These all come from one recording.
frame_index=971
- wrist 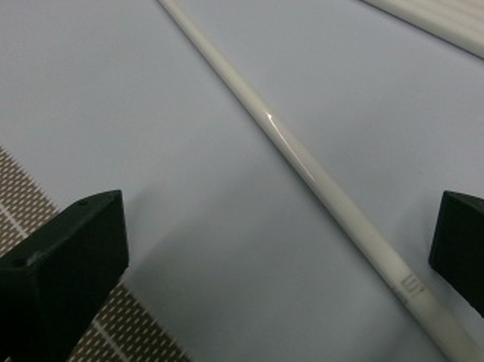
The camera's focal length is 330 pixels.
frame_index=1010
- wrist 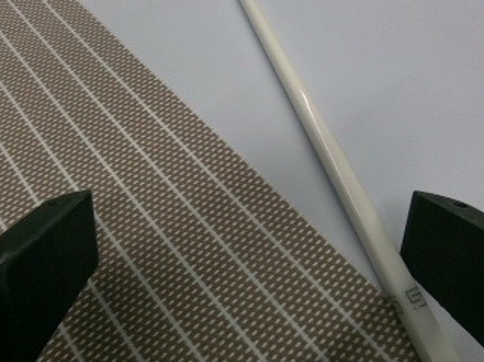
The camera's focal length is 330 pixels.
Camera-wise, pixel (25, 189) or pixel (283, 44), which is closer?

pixel (25, 189)

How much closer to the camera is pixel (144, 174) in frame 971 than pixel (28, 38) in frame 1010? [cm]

2.3 centimetres

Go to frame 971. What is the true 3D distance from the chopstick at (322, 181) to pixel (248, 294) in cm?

4.4 centimetres

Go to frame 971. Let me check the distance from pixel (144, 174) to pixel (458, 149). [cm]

11.1 centimetres

